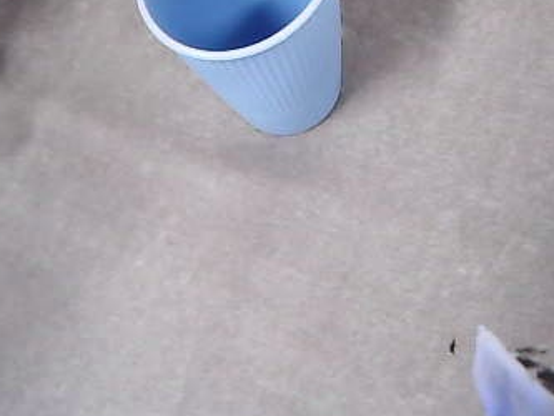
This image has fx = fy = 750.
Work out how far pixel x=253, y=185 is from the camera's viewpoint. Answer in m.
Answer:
0.381
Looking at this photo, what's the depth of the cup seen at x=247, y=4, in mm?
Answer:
372
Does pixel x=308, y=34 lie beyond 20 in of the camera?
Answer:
No
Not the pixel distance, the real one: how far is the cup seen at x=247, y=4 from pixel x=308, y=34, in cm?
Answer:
9.3
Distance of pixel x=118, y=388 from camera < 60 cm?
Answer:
Yes
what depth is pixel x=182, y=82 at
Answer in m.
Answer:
0.409
